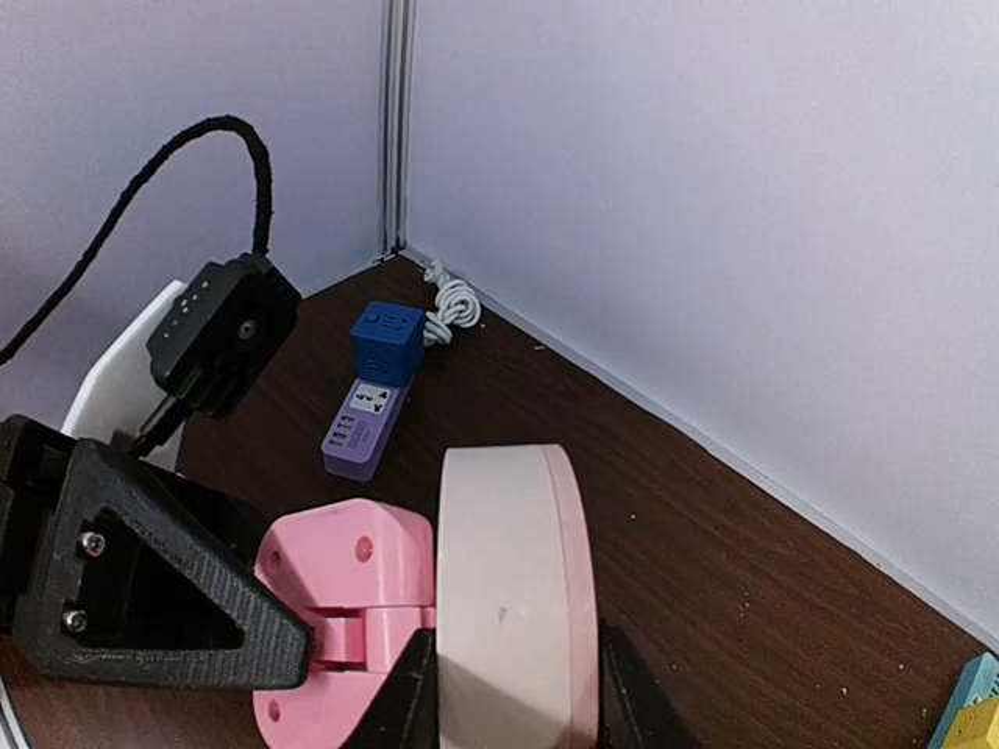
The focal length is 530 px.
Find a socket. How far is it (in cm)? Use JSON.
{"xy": [355, 440], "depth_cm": 48.2}
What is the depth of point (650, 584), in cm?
44.1
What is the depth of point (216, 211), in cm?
55.0
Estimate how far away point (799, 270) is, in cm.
44.3
